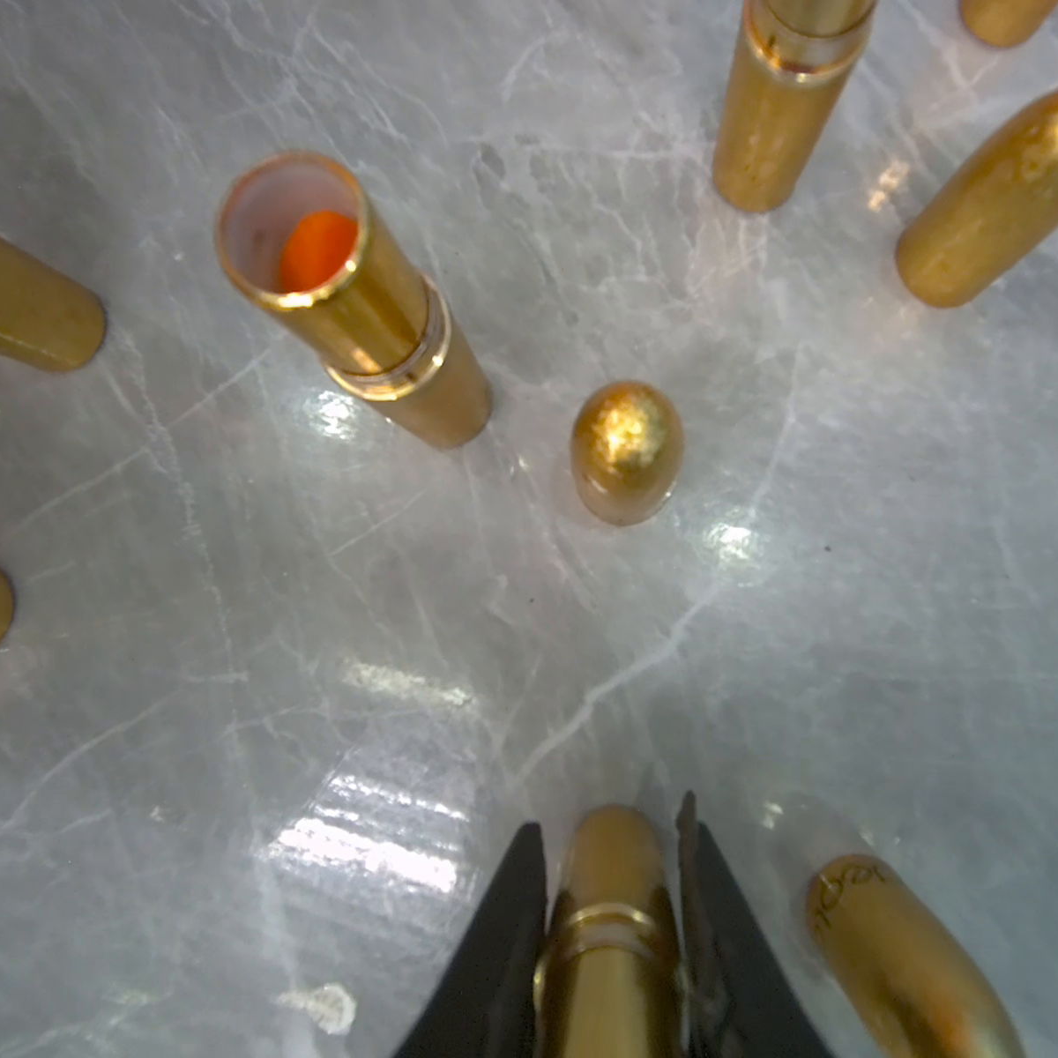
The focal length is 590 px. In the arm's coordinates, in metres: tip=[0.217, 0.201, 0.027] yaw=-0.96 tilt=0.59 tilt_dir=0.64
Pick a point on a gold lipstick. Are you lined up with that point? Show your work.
Gold lipstick: pixel (615, 879)
Where the gripper would land: (617, 855)
Gap right in the picture ≈ -0.001 m
Gap up in the picture ≈ 0.001 m
Picture right, in the arm's axes = (cos(yaw), sin(yaw)) = (cos(-0.96), sin(-0.96)) = (0.574, -0.819)
Picture up, in the arm's axes = (-sin(yaw), cos(yaw)) = (0.819, 0.574)
Move = gap right * picture right + gap up * picture up = -0.001 * (0.574, -0.819) + 0.001 * (0.819, 0.574) = (0.000, 0.001) m
Goal = tip + move = (0.217, 0.201) + (0.000, 0.001) = (0.217, 0.202) m
Length of the move = sqrt(0.000^2 + 0.001^2) = 0.001 m
Lined up (within 0.02 m)? 0.001 < 0.02, so yes
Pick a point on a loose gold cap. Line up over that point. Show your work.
Loose gold cap: pixel (902, 954)
Where the gripper would land: (617, 855)
Gap right in the picture ≈ 0.042 m
Gap up in the picture ≈ -0.010 m
Picture right, in the arm's axes = (cos(yaw), sin(yaw)) = (cos(-0.96), sin(-0.96)) = (0.574, -0.819)
Picture up, in the arm's axes = (-sin(yaw), cos(yaw)) = (0.819, 0.574)
Move = gap right * picture right + gap up * picture up = 0.042 * (0.574, -0.819) + (-0.010) * (0.819, 0.574) = (0.016, -0.040) m
Goal = tip + move = (0.217, 0.201) + (0.016, -0.040) = (0.233, 0.161) m
Length of the move = sqrt(0.016^2 + (-0.040)^2) = 0.043 m
Already lined up (within 0.02 m)? 0.043 >= 0.02, so no
